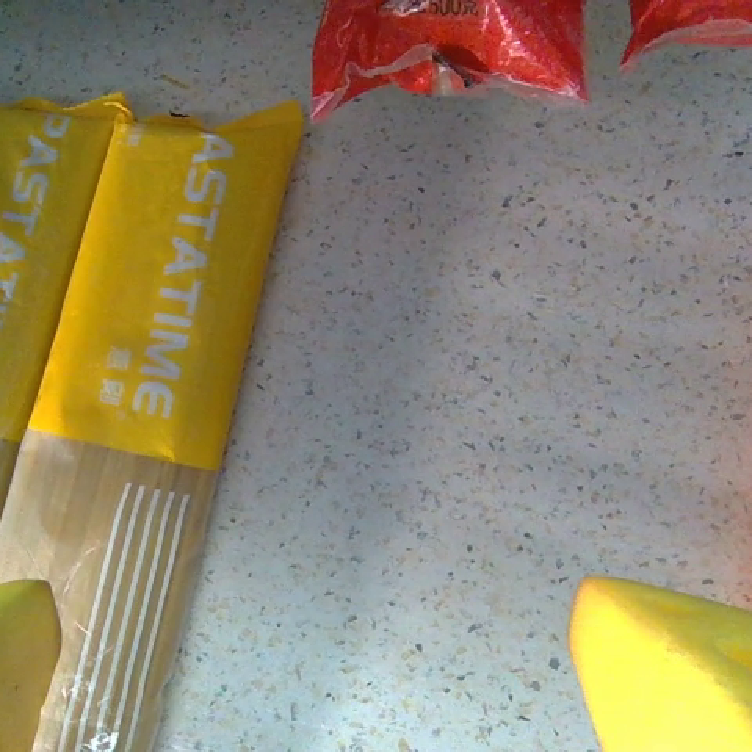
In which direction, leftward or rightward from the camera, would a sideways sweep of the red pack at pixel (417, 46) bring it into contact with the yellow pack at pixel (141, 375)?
leftward
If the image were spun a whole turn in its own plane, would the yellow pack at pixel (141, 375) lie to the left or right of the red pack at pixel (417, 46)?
left
